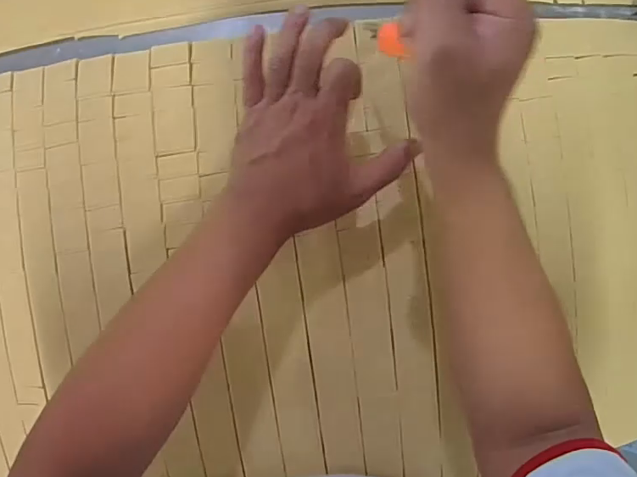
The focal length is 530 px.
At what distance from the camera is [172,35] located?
1.510 feet

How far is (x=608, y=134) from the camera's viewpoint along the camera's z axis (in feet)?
1.573

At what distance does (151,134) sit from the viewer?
18.10 inches

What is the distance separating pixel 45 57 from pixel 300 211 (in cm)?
31.7

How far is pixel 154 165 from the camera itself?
460mm

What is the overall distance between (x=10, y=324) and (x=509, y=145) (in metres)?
0.529

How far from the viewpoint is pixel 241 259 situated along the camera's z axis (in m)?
0.364

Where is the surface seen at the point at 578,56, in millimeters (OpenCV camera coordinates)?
(275, -183, 478)

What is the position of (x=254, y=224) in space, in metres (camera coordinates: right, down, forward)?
(-0.044, -0.010, 0.364)

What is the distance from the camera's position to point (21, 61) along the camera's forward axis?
1.502 feet

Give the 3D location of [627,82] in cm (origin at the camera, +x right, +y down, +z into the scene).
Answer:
(33.5, -15.7, 47.8)

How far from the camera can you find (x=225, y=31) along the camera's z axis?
45.9 cm

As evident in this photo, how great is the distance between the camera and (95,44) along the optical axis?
1.517 feet

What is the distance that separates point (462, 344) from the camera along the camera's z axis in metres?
0.343

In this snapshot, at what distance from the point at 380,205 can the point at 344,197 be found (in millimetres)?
81

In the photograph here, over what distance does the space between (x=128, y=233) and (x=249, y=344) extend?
0.492ft
